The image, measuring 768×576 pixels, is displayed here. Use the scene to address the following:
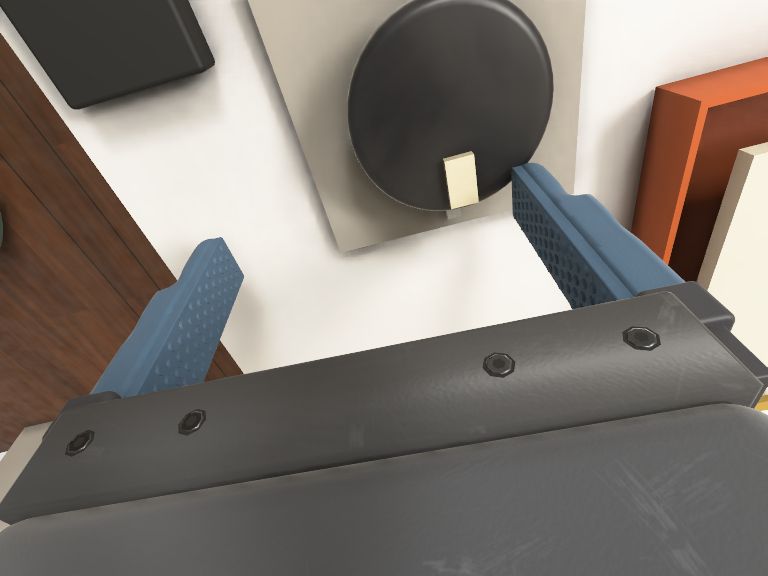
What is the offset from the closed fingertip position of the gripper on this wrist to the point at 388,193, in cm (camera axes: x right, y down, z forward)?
(0.8, -1.0, -0.9)

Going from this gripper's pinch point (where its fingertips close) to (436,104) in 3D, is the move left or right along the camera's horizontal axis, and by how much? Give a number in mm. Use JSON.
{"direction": "right", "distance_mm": 23}

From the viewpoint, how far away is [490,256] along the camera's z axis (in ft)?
0.674

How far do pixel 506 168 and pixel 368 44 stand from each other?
6.1cm

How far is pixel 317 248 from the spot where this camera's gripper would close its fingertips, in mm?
51

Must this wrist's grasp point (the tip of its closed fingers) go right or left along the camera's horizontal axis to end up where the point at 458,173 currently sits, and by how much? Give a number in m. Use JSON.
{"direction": "right", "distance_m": 0.032}

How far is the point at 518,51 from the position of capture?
117 millimetres

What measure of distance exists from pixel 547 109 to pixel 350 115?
6.4 centimetres

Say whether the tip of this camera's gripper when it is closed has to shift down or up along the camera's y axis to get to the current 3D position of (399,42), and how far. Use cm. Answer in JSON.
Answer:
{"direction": "up", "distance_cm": 4.7}

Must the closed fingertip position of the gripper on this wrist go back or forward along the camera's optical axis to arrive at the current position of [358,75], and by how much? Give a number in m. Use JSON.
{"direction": "back", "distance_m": 0.032}

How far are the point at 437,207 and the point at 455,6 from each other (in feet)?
0.199

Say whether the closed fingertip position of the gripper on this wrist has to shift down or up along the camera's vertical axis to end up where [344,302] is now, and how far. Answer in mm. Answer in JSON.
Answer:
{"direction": "down", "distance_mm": 32}

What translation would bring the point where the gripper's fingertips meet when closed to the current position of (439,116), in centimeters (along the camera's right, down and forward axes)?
(2.4, -3.1, -2.4)

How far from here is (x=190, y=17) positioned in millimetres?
129

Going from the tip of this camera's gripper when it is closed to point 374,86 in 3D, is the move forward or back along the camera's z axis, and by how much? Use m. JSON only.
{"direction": "back", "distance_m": 0.031}

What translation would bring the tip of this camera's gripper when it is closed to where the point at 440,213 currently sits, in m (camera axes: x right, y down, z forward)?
(0.032, -0.010, 0.028)

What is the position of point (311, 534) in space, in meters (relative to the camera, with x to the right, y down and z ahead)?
(-0.009, 0.029, 0.046)

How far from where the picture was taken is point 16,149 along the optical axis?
0.840 metres

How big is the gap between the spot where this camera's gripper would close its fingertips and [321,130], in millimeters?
42

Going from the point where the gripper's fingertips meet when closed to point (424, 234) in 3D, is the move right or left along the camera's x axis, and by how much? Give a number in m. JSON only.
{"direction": "right", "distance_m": 0.026}
